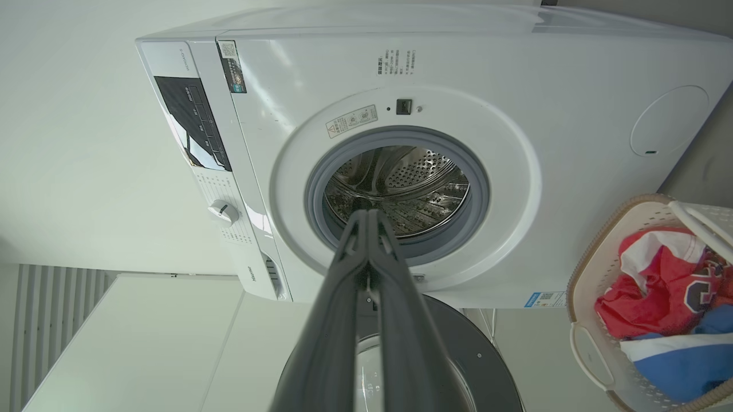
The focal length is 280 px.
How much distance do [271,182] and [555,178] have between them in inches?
19.05

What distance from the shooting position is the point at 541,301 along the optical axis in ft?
2.265

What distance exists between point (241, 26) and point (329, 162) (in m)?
0.227

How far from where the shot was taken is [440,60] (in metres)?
0.356

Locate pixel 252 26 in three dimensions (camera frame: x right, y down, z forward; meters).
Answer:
(-0.151, -0.241, 0.377)

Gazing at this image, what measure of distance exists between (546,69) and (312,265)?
553mm

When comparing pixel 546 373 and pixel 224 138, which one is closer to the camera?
pixel 224 138

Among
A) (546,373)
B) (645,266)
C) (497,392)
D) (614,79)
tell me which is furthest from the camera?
(546,373)

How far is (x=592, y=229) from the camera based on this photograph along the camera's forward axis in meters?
0.530

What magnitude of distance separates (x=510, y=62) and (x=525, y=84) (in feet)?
0.130

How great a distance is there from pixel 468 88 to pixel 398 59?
4.06 inches

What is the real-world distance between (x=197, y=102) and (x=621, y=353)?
0.803 metres

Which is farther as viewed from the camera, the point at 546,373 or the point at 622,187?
the point at 546,373

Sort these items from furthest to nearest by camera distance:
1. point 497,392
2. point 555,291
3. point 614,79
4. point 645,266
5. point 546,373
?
point 546,373 → point 555,291 → point 497,392 → point 645,266 → point 614,79

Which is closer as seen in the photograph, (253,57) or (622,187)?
(253,57)

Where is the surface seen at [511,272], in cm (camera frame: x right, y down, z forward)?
(32.6, 15.2, 61.6)

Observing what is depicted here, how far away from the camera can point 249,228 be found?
57.9 centimetres

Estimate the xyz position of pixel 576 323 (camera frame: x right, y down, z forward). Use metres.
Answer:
(0.400, 0.225, 0.515)

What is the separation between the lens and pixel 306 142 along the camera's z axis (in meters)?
0.457

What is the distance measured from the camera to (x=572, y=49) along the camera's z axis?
0.343m

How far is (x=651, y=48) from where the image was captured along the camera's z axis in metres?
0.337

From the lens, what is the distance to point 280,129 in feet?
1.410

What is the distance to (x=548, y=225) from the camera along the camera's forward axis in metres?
0.526
